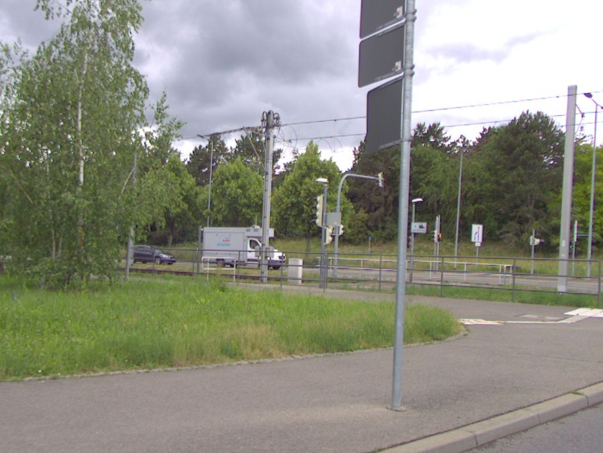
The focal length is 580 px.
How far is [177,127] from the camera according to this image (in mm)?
13419

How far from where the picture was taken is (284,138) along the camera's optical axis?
30.2m

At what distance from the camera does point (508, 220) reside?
72.0 meters

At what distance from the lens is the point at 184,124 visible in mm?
13360

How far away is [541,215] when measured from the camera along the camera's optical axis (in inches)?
2787

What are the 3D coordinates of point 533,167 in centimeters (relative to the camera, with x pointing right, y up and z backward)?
(2439, 597, -6663)

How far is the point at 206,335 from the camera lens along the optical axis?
761 centimetres

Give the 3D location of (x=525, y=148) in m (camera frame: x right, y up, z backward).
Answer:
(23.70, 8.04, -66.96)

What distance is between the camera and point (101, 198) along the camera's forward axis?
1160 cm

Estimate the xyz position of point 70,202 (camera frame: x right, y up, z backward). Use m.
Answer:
(-4.61, 0.47, -11.02)

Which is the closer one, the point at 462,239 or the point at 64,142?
the point at 64,142

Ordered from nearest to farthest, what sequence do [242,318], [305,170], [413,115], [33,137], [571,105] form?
[413,115]
[242,318]
[33,137]
[571,105]
[305,170]

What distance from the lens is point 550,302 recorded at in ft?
58.8

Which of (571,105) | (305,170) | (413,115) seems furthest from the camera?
(305,170)

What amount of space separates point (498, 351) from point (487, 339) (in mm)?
1315

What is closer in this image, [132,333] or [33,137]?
[132,333]

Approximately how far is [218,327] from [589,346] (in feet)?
17.6

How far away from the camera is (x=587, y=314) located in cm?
1485

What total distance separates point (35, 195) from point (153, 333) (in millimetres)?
5511

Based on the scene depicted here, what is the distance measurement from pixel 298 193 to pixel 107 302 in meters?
40.8

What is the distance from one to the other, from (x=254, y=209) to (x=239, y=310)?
46.9 metres

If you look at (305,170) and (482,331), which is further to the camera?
(305,170)

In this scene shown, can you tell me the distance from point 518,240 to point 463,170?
9519 millimetres
